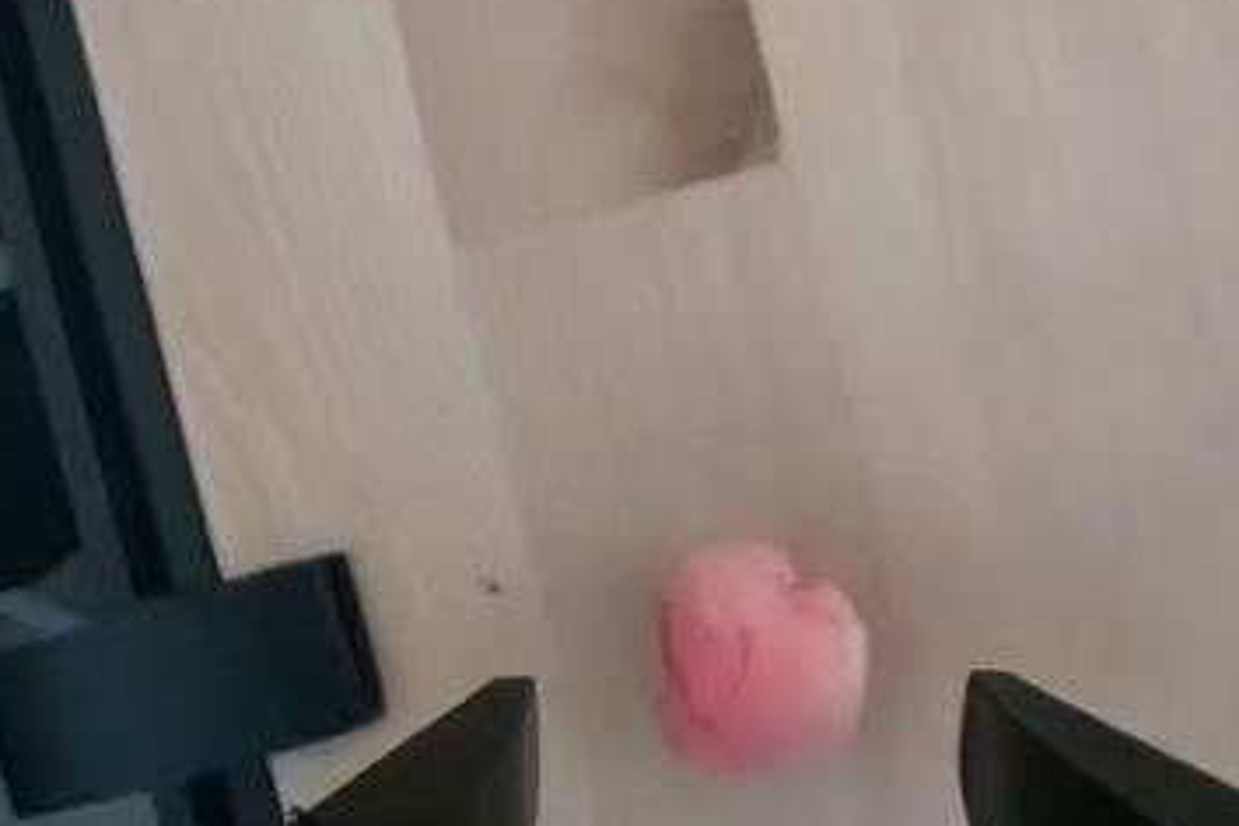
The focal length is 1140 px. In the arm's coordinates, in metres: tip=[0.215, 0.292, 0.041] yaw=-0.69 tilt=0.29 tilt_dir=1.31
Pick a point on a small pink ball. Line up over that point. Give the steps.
Small pink ball: pixel (761, 631)
Going straight down, the gripper lands at: (752, 668)
Offset right in the image: about 0.001 m
Offset up in the image: about 0.003 m
Image right, in the arm's axes = (cos(yaw), sin(yaw)) = (cos(-0.69), sin(-0.69)) = (0.771, -0.637)
Image up, in the arm's axes = (-sin(yaw), cos(yaw)) = (0.637, 0.771)
Move = offset right * image right + offset up * image up = 0.001 * (0.771, -0.637) + 0.003 * (0.637, 0.771) = (0.003, 0.002) m
Goal = tip + move = (0.215, 0.292) + (0.003, 0.002) = (0.218, 0.294) m
Length of the move = sqrt(0.003^2 + 0.002^2) = 0.004 m
Lined up already (within 0.02 m)? 0.004 < 0.02, so yes
